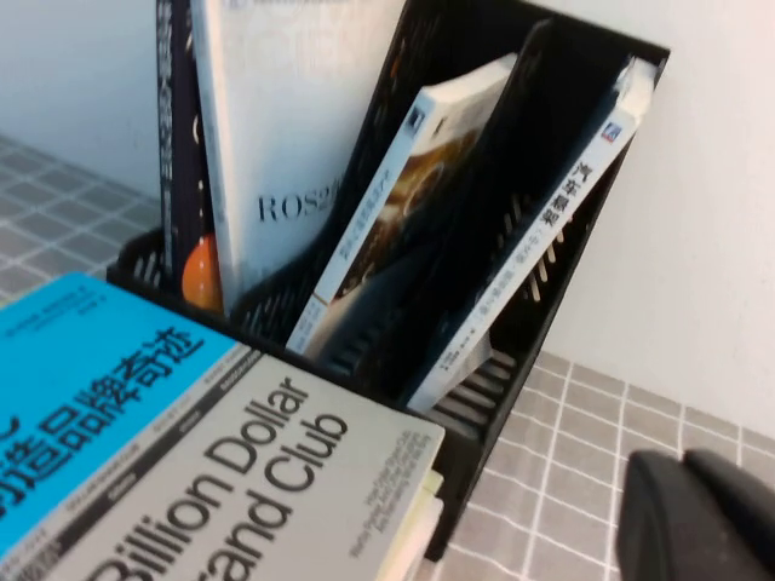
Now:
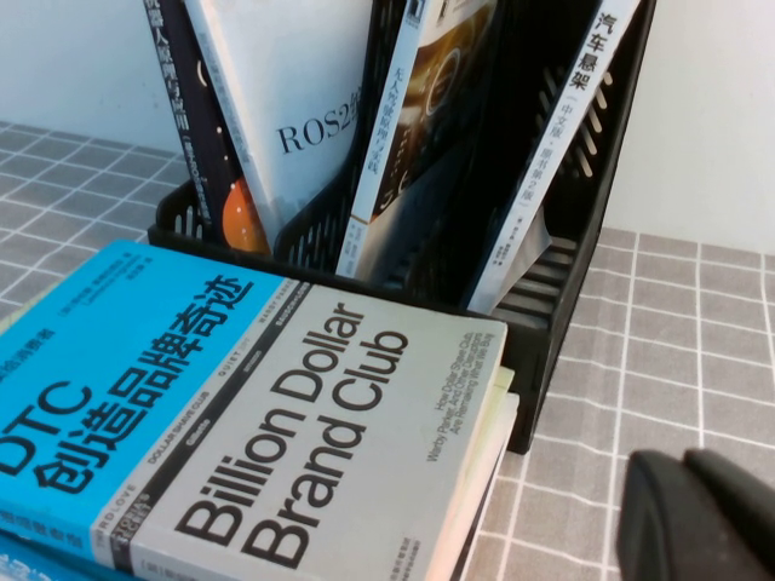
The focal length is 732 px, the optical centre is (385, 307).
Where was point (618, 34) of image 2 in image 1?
[590, 184]
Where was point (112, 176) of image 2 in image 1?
[74, 203]
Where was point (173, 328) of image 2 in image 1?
[115, 372]
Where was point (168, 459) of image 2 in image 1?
[86, 509]
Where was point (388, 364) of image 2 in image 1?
[324, 448]
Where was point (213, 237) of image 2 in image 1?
[171, 287]
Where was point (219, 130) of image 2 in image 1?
[201, 185]
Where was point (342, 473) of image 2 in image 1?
[261, 555]
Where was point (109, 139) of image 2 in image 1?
[79, 167]
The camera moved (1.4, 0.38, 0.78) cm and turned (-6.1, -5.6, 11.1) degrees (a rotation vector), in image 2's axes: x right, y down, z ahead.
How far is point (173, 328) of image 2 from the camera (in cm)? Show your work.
Match in image 1: (115, 372)
Lens distortion: small
Without the rotation = (115, 372) rotated by (6.1, 5.6, -11.1) degrees = (204, 336)
Parallax in x = 204 - 173 = 31 px
Pixels from centre = 204 - 385 = -181 px
Depth = (focal length * move right - pixels from centre * move ahead) / parallax = (732 * 1.4 - (-181) * 0.78) / 31 = (1024.8 - (-141.18)) / 31 = 1165.98 / 31 = 37.6 cm
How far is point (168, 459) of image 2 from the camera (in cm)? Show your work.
Match in image 1: (86, 509)
Lens distortion: small
Without the rotation = (86, 509) rotated by (6.1, 5.6, -11.1) degrees = (207, 466)
Parallax in x = 207 - 168 = 39 px
Pixels from centre = 207 - 385 = -178 px
Depth = (focal length * move right - pixels from centre * move ahead) / parallax = (732 * 1.4 - (-178) * 0.78) / 39 = (1024.8 - (-138.84)) / 39 = 1163.64 / 39 = 29.8 cm
